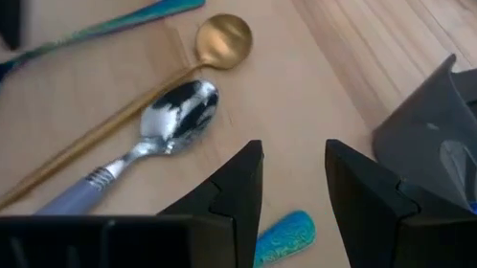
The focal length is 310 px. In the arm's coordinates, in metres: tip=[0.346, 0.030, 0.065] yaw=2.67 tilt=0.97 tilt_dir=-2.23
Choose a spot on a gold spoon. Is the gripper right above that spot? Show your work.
Gold spoon: at (220, 40)
Spot straight below the gripper: (247, 209)
Error right in the image ≈ -0.028 m
Error up in the image ≈ 0.107 m
Image right, in the arm's axes = (cos(yaw), sin(yaw)) = (cos(2.67), sin(2.67)) = (-0.891, 0.454)
Image up, in the arm's axes = (-sin(yaw), cos(yaw)) = (-0.454, -0.891)
Move = error right * image right + error up * image up = -0.028 * (-0.891, 0.454) + 0.107 * (-0.454, -0.891) = (-0.024, -0.108) m
Goal = tip + move = (0.346, 0.030) + (-0.024, -0.108) = (0.322, -0.078) m
Distance to move = sqrt((-0.024)^2 + (-0.108)^2) = 0.111 m
Lined up (within 0.02 m)? 0.111 >= 0.02, so no
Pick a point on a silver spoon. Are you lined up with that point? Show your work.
Silver spoon: at (177, 119)
Spot straight below the gripper: (247, 209)
Error right in the image ≈ -0.047 m
Error up in the image ≈ 0.043 m
Image right, in the arm's axes = (cos(yaw), sin(yaw)) = (cos(2.67), sin(2.67)) = (-0.891, 0.454)
Image up, in the arm's axes = (-sin(yaw), cos(yaw)) = (-0.454, -0.891)
Move = error right * image right + error up * image up = -0.047 * (-0.891, 0.454) + 0.043 * (-0.454, -0.891) = (0.022, -0.060) m
Goal = tip + move = (0.346, 0.030) + (0.022, -0.060) = (0.368, -0.030) m
Distance to move = sqrt(0.022^2 + (-0.060)^2) = 0.064 m
Lined up (within 0.02 m)? 0.064 >= 0.02, so no
